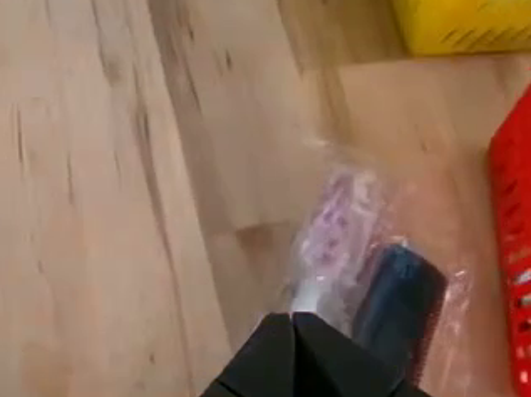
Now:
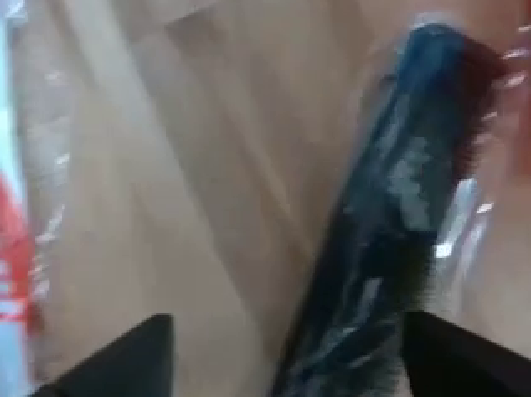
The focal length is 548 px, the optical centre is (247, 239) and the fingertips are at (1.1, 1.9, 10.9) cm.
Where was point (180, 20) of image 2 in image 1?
[248, 229]
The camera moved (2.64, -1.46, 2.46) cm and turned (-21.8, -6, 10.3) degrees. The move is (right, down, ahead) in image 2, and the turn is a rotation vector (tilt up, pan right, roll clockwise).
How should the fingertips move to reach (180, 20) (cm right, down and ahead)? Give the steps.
Match in image 1: (248, 229)
Lens distortion: small
With the camera's turn undone = (248, 229) rotated by (21.8, 6, -10.3) degrees = (286, 3)
Disparity in x = 286 − 180 = 106 px
Pixels from centre = 286 − 247 = 39 px
Depth = (focal length × move right − pixels from centre × move ahead) / disparity = (548 × 2.64 − 39 × 2.46) / 106 = (1446.72 − 95.94) / 106 = 1350.78 / 106 = 12.7 cm
Right of the camera = (x − centre x) × depth / focal length = (180 − 247) × 12.7 / 548 = -1.6 cm
Down from the camera = (y − centre y) × depth / focal length = (20 − 239) × 12.7 / 548 = -5.1 cm
From the fingertips = (right, down, depth) − fingertips = (-1.6, -5.1, 12.7) − (1.1, 1.9, 10.9) = (-2.7, -7.0, 1.8) cm
Between the fingers? no
